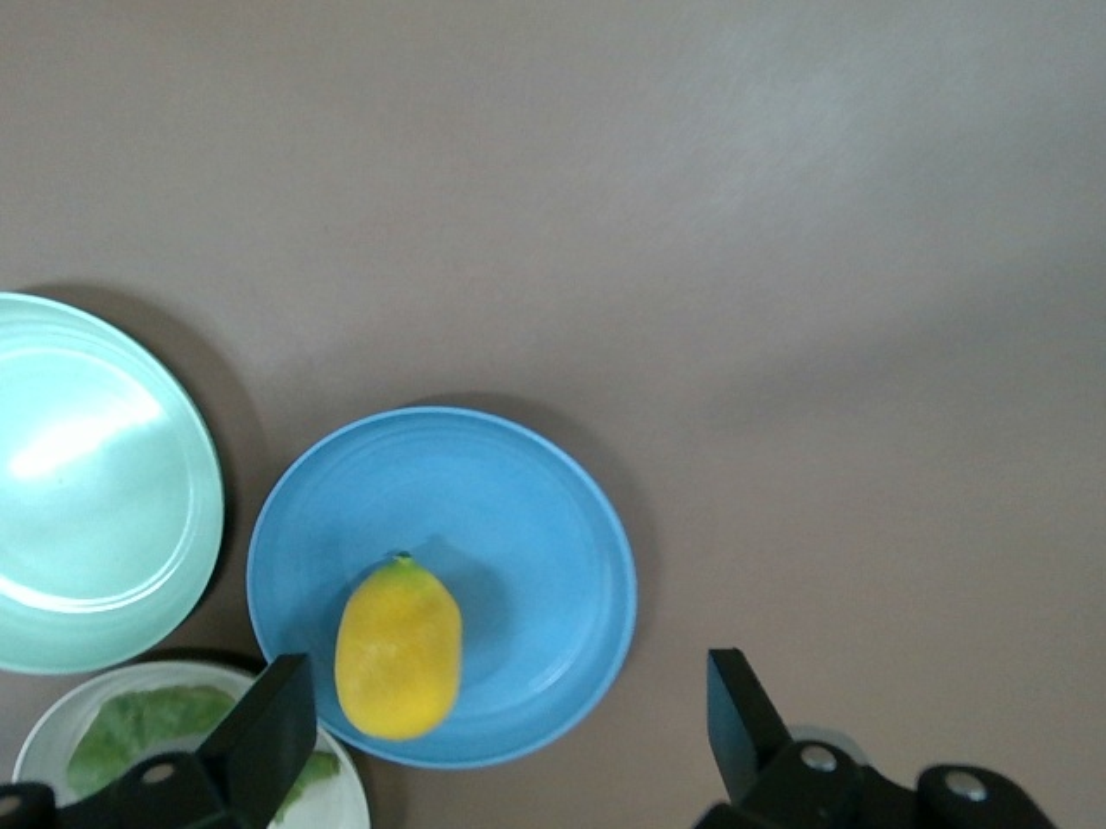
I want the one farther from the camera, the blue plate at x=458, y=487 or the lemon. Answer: blue plate
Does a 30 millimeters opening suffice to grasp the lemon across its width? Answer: Nope.
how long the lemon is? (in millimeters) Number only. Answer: 88
